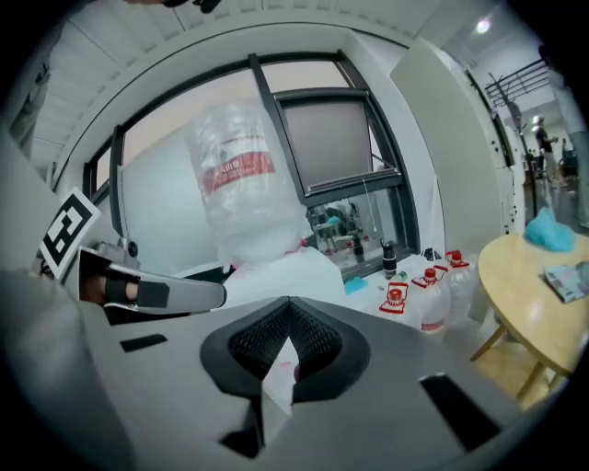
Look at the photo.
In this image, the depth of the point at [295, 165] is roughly 91 cm.
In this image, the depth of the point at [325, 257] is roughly 36 cm.
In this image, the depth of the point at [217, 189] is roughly 28 cm.
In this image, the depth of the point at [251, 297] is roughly 26 cm.
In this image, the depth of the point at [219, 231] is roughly 31 cm.
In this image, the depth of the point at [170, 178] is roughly 85 cm.
